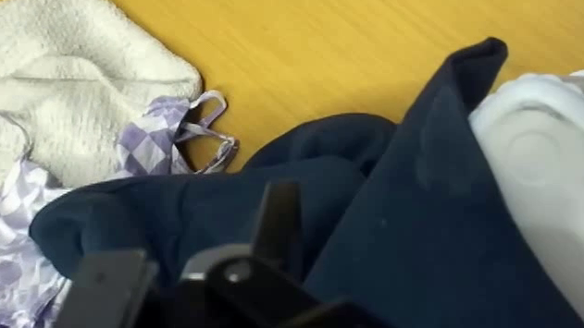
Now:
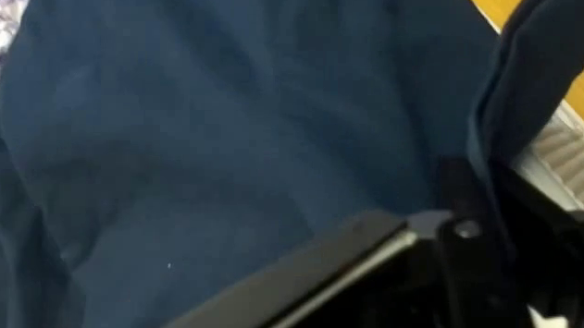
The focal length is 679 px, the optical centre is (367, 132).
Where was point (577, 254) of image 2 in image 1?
on the gripper
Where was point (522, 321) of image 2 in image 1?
on the gripper
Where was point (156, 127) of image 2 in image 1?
out of view
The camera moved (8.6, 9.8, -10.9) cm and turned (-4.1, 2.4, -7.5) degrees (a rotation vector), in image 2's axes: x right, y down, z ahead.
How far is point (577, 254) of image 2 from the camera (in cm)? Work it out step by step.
Same point in image 1: it moves with the camera, so can't triangulate
Depth by eye ≈ 12.2 cm
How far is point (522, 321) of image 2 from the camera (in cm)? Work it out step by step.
Same point in image 1: it moves with the camera, so can't triangulate
Depth by eye ≈ 9.2 cm
